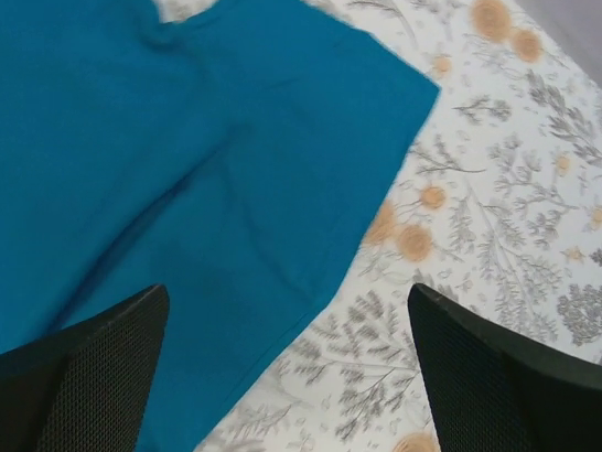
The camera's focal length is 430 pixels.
(1) Gripper pointing at the teal cloth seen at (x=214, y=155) with under 0.032 m of offset from its axis? Write 1 for yes and 0 for no.
Solution: 0
(2) How far ahead of your fingertips is the teal cloth, counting only the way the gripper faces? Give it in m.
Solution: around 0.143 m
